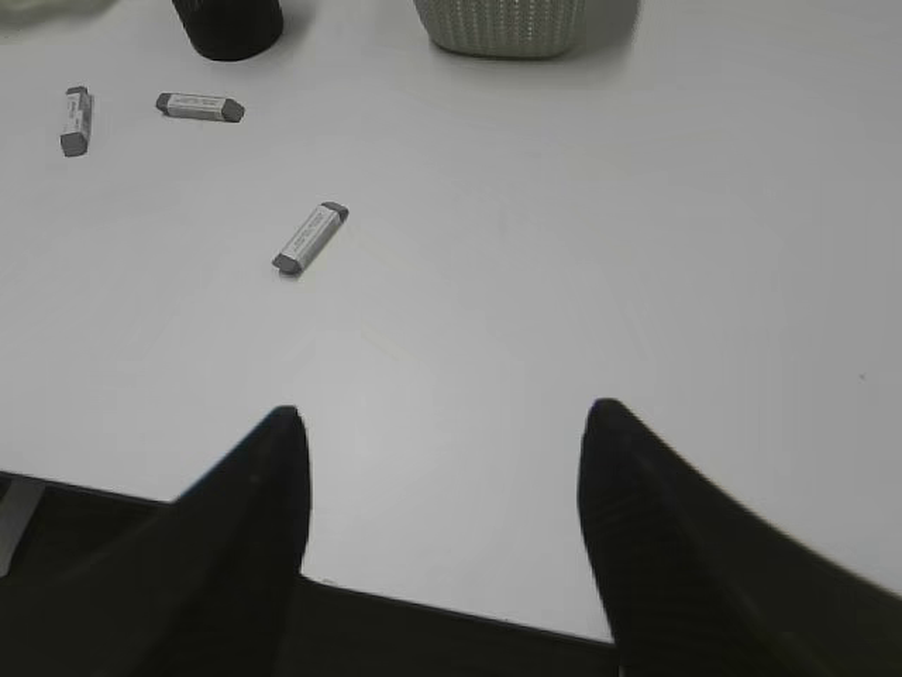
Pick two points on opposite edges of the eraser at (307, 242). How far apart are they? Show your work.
Actual span ≈ 6.2 cm
Opposite edges: (282, 275), (338, 204)
Span in the image = √((338 - 282)² + (275 - 204)²) = 90 px
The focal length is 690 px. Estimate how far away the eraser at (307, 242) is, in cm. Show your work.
Distance = focal length · actual span / span in the image = 690 · 6.2 / 90 = 47.5 cm
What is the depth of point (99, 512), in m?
0.389
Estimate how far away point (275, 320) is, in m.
0.428
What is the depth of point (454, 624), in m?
0.339
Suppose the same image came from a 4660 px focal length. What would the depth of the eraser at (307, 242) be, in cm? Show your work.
Distance = focal length · actual span / span in the image = 4660 · 6.2 / 90 = 321.0 cm
